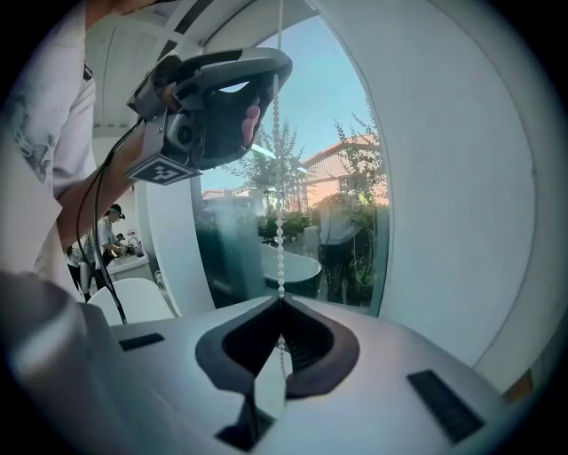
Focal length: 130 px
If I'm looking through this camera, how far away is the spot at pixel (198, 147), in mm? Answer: Roughly 115 millimetres.
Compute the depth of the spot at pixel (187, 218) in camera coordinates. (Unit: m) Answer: Roughly 0.596 metres.
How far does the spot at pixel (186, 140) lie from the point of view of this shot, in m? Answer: Roughly 0.100 metres.
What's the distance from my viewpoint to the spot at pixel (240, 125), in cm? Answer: Roughly 11.4 centimetres.
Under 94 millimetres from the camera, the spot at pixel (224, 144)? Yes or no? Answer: No.
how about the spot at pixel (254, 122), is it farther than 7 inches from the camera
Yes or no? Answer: No.
